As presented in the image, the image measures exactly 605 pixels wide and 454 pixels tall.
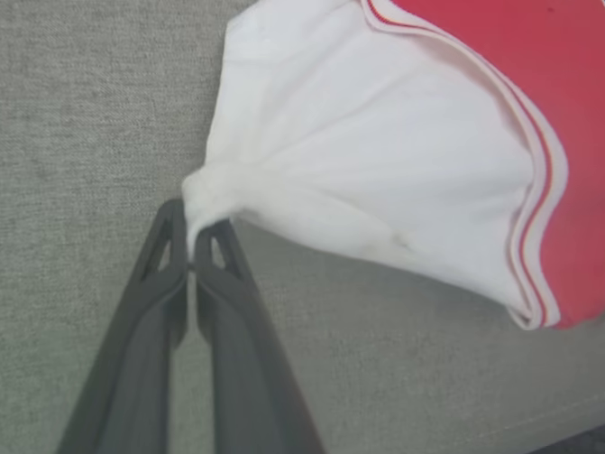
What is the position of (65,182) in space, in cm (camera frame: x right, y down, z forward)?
(-7.8, -1.4, 13.5)

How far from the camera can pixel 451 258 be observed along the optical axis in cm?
16.8

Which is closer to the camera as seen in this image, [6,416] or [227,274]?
[227,274]

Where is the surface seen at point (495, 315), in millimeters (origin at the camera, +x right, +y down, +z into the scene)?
(77, 35, 200)

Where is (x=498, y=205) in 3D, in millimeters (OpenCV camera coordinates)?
(69, -9, 175)

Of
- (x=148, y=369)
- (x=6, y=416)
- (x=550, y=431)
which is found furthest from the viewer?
(x=550, y=431)

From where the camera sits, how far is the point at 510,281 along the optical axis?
173 millimetres

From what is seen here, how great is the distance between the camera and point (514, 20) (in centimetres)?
21.3

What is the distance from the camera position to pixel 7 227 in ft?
0.413

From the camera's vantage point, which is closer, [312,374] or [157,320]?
[157,320]

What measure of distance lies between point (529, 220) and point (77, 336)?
0.162 meters

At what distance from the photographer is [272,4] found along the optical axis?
171 millimetres

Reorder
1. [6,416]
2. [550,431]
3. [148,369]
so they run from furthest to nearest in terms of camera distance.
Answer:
1. [550,431]
2. [6,416]
3. [148,369]

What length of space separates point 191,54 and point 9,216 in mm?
88

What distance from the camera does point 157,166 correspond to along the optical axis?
14.8cm

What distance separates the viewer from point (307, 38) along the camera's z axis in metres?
0.172

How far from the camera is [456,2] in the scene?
0.670ft

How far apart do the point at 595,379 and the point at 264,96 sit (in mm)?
187

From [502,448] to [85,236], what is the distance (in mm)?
176

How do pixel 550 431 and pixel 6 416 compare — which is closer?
pixel 6 416

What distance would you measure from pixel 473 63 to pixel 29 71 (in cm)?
17.0

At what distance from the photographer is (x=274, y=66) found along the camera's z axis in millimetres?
163

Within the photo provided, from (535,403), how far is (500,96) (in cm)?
12.3
